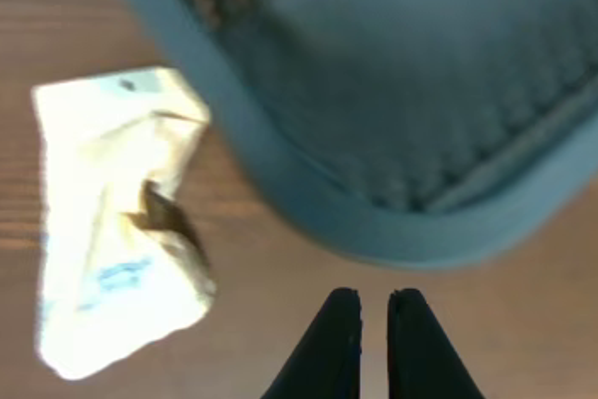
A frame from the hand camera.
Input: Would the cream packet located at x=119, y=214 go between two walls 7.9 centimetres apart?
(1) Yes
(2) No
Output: 2
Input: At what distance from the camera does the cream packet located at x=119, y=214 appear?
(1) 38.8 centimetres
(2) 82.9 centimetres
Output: 1
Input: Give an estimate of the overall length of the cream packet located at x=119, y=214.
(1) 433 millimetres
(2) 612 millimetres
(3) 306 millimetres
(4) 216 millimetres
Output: 4
